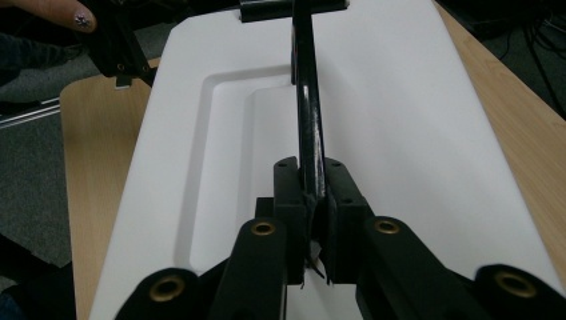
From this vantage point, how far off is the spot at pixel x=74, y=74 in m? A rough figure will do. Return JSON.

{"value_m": 1.28}

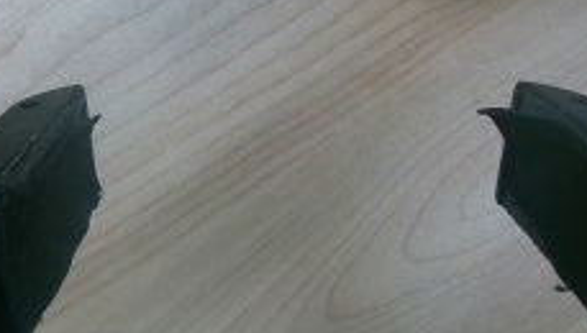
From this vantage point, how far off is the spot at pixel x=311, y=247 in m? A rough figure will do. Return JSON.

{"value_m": 0.18}

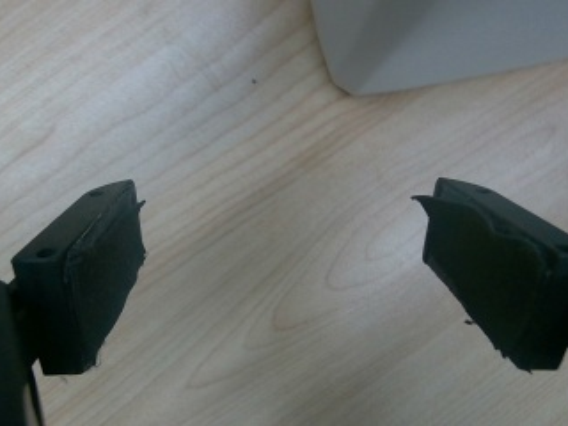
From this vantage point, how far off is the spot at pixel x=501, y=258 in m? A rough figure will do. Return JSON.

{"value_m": 0.08}

